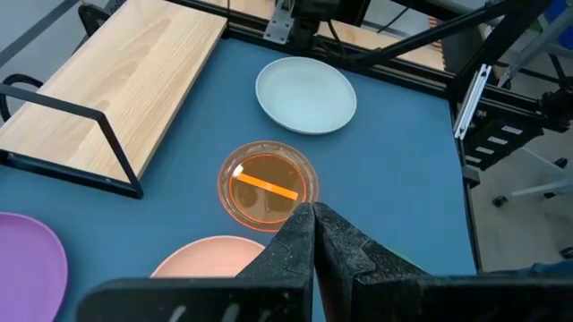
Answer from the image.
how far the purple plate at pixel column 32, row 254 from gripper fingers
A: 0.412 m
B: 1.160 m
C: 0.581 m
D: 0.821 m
A
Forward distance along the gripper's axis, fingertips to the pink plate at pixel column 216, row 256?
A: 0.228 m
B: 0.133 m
A
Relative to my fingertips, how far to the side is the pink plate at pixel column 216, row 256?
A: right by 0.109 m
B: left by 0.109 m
B
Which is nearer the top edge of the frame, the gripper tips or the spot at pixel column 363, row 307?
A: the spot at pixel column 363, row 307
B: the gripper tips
B
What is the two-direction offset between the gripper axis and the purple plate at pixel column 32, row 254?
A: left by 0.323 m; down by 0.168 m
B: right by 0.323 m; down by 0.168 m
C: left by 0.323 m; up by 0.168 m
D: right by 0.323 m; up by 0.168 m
A
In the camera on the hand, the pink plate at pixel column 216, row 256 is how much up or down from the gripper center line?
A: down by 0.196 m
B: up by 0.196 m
A
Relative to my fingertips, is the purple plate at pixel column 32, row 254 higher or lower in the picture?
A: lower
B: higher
A
